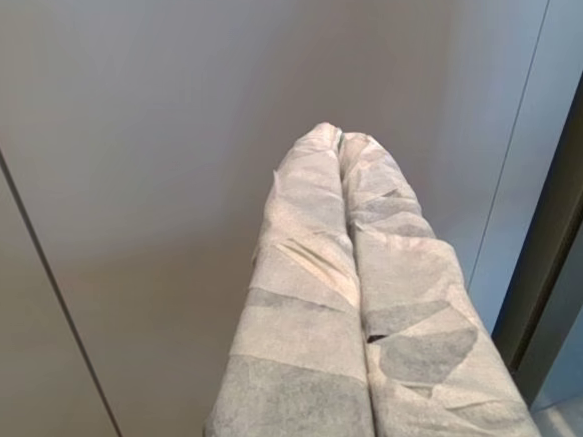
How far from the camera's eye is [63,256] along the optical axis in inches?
21.47

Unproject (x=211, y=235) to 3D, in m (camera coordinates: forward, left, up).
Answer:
(0.594, 0.075, -0.015)

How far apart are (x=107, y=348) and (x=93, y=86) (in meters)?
0.31

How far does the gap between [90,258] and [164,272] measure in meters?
0.07

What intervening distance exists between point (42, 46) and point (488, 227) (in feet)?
1.78

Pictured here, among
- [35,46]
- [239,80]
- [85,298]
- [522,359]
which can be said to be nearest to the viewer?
[35,46]

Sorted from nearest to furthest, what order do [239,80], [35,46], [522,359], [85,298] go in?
[35,46]
[239,80]
[85,298]
[522,359]

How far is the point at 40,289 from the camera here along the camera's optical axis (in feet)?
1.84

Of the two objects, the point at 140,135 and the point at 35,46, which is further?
the point at 140,135

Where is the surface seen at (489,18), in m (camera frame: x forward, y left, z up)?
(0.540, -0.164, 0.167)

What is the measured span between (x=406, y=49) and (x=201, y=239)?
24.4 centimetres

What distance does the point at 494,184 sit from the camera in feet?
2.34

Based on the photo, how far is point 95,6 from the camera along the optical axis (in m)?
0.40

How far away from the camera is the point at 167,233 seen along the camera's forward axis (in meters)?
0.57

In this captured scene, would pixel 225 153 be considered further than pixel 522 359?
No

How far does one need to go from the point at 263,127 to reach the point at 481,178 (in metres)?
0.28

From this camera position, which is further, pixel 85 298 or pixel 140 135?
pixel 85 298

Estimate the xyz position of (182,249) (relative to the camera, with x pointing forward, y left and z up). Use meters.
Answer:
(0.593, 0.101, -0.028)

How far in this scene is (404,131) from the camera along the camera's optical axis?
59.4 cm

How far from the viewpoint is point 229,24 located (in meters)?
0.45

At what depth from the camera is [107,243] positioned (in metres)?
0.56

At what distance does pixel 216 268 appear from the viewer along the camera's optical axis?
62.9 centimetres

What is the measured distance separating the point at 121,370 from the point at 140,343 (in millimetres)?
45
